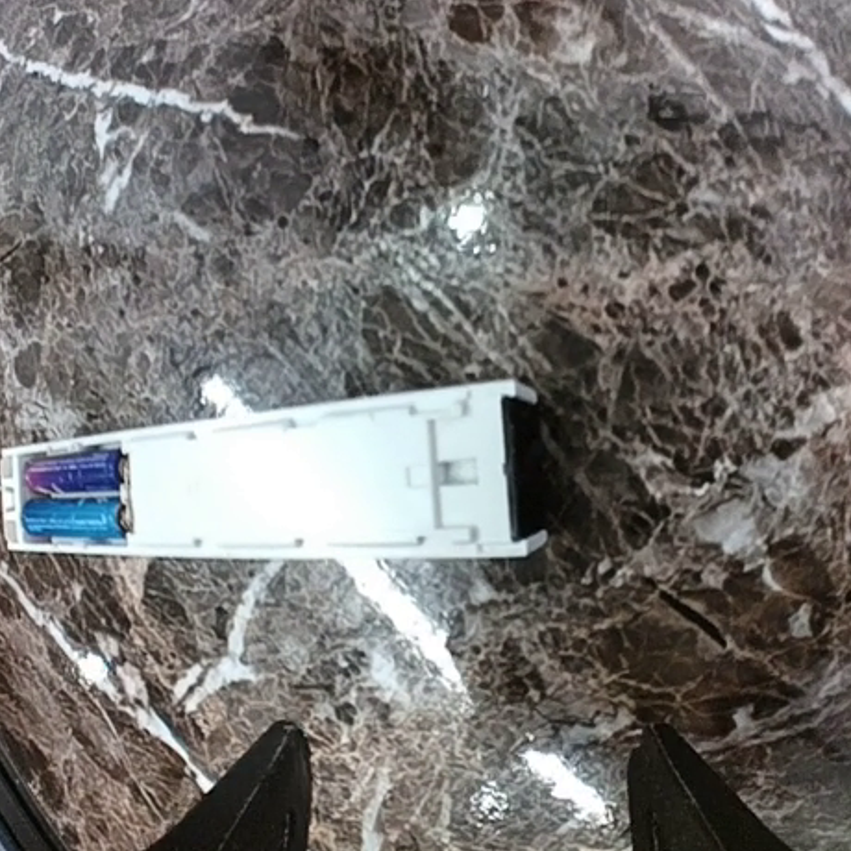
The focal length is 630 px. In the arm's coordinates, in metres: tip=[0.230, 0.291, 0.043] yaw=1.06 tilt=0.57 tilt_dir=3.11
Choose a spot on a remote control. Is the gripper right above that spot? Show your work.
Remote control: pixel (276, 480)
Where the gripper would land: (518, 690)
Gap right in the image ≈ -0.041 m
Gap up in the image ≈ 0.045 m
Image right, in the arm's axes = (cos(yaw), sin(yaw)) = (cos(1.06), sin(1.06)) = (0.489, 0.872)
Image up, in the arm's axes = (-sin(yaw), cos(yaw)) = (-0.872, 0.489)
Move = gap right × image right + gap up × image up = -0.041 × (0.489, 0.872) + 0.045 × (-0.872, 0.489) = (-0.059, -0.014) m
New position = tip + move = (0.230, 0.291) + (-0.059, -0.014) = (0.171, 0.277) m
Length of the move = √((-0.059)² + (-0.014)²) = 0.061 m
Lined up (within 0.02 m)? 0.061 ≥ 0.02, so no
